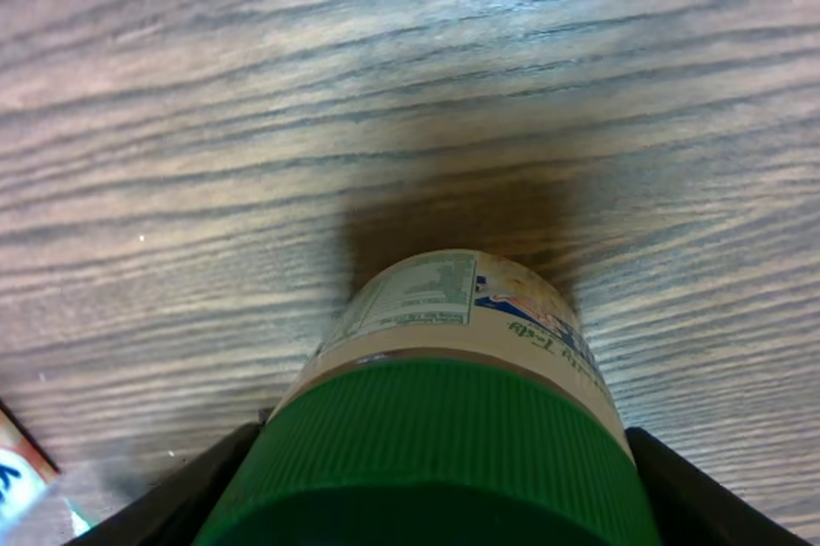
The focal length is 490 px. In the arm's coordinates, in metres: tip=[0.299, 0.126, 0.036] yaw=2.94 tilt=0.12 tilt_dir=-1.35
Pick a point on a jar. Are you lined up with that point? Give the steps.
Jar: at (453, 305)
Spot straight below the gripper: (456, 345)
Error right in the image: about 0.000 m
Error up in the image: about 0.028 m
Image right, in the arm's axes = (cos(yaw), sin(yaw)) = (cos(2.94), sin(2.94)) = (-0.980, 0.200)
Image up, in the arm's axes = (-sin(yaw), cos(yaw)) = (-0.200, -0.980)
Move = error right * image right + error up * image up = 0.000 * (-0.980, 0.200) + 0.028 * (-0.200, -0.980) = (-0.006, -0.027) m
Goal = tip + move = (0.299, 0.126) + (-0.006, -0.027) = (0.293, 0.099) m
Length of the move = sqrt((-0.006)^2 + (-0.027)^2) = 0.028 m
Lined up (within 0.02 m)? 0.028 >= 0.02, so no
